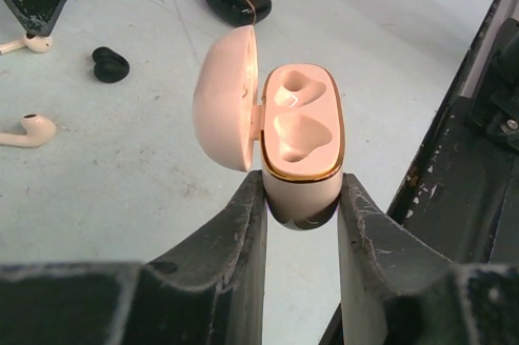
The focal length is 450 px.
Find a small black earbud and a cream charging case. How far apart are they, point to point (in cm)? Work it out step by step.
Small black earbud: at (112, 65), depth ≈ 28.9 cm
Cream charging case: at (294, 122), depth ≈ 12.7 cm
Difference across the image ≈ 13.0 cm
Depth difference = 28.9 − 12.7 = 16.2 cm
Distance = √(difference across the image² + depth difference²) = √(13.0² + 16.2²) = 20.8 cm
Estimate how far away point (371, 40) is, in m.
0.412
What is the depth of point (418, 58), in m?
0.419
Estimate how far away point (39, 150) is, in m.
0.250
